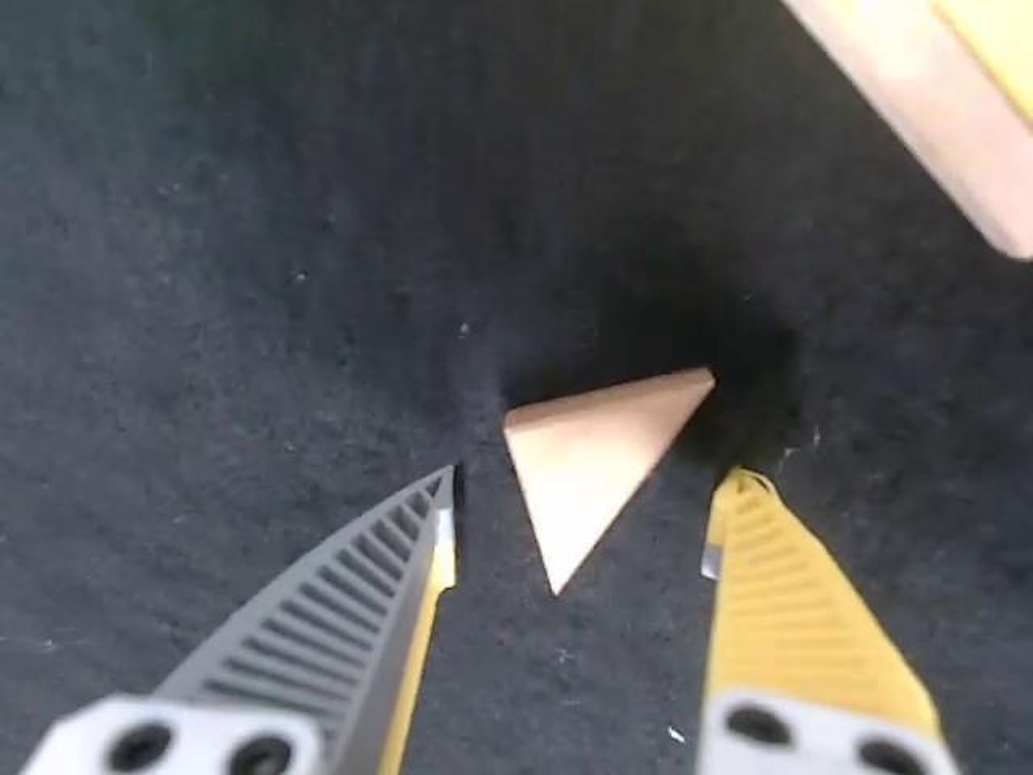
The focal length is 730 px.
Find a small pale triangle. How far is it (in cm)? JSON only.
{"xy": [594, 452], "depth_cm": 12.1}
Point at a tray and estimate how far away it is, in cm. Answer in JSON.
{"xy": [928, 97], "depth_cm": 10.0}
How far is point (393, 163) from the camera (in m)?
0.115
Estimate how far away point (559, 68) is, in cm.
10.6
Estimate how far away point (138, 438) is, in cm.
14.3
